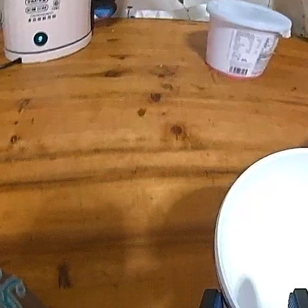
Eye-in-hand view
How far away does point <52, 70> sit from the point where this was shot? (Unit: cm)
It's roughly 43.0 cm from the lens.

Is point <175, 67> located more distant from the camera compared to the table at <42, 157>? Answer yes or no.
Yes.

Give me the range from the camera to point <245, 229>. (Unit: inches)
About 5.2 in.

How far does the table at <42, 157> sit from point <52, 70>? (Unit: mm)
Just about 176 mm.

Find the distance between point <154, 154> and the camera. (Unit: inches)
Roughly 12.3 in from the viewpoint.

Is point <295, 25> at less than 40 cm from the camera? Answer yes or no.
No.

